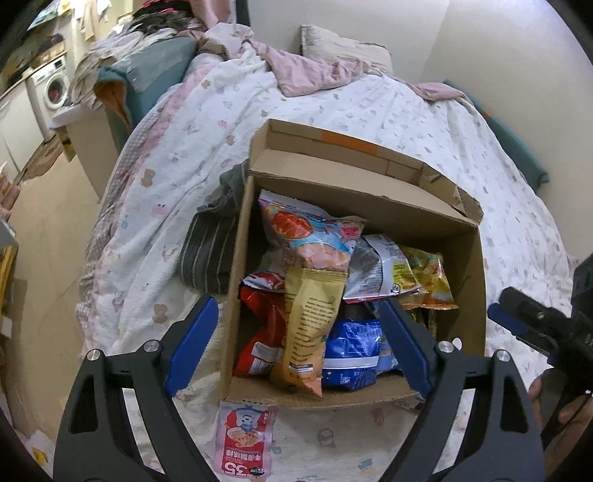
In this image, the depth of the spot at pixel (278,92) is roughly 0.581 metres.
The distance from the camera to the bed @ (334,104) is 0.571 metres.
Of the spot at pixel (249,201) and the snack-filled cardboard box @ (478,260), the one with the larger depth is the snack-filled cardboard box @ (478,260).
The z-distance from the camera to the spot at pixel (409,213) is 0.221 metres.
